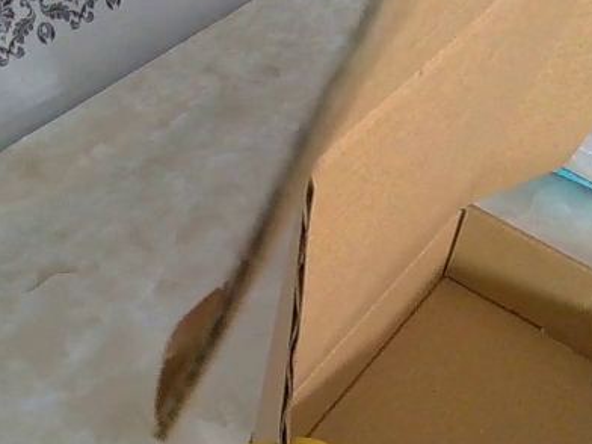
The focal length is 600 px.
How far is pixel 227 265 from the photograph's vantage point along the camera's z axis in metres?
0.329

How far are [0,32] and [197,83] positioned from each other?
0.442ft

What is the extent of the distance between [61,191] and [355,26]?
271 mm

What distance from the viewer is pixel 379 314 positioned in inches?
9.85

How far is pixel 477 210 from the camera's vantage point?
27.8 cm

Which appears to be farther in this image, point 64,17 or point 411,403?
point 64,17

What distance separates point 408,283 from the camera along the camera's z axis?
261 mm

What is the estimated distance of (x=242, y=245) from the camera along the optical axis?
339mm

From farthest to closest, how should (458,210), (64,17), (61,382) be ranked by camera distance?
(64,17)
(61,382)
(458,210)

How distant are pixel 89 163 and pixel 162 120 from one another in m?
0.060

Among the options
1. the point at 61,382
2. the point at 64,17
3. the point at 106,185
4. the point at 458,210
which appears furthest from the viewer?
the point at 64,17

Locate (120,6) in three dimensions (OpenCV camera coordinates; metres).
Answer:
(-0.133, -0.162, 0.454)

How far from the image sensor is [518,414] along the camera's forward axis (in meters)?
0.265

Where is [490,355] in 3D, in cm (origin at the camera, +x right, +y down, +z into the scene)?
(9.3, 6.4, 28.4)

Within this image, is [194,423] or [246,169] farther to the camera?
[246,169]

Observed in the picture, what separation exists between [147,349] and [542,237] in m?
0.227

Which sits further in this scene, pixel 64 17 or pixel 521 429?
pixel 64 17

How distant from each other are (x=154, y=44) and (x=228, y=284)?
0.258m

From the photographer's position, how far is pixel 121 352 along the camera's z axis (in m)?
0.292

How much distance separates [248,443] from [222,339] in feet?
0.186

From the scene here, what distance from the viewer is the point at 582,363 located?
0.924 ft

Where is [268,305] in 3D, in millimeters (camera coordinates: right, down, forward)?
(-15, 44, 310)

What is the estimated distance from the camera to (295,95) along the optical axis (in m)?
0.433
